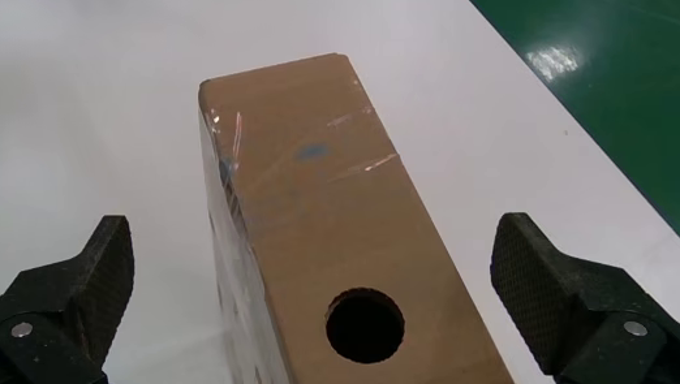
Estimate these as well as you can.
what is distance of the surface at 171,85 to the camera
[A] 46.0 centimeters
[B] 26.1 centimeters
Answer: A
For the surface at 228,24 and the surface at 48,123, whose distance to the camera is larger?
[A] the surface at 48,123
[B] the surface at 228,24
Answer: B
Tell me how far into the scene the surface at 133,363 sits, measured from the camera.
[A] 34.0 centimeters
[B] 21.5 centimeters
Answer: A
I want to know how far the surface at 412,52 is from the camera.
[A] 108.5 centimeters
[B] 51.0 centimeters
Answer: B
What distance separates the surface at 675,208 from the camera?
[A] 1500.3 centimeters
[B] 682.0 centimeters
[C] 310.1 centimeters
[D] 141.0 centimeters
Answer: D
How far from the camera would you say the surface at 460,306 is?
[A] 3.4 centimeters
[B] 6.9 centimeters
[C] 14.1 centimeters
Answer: C
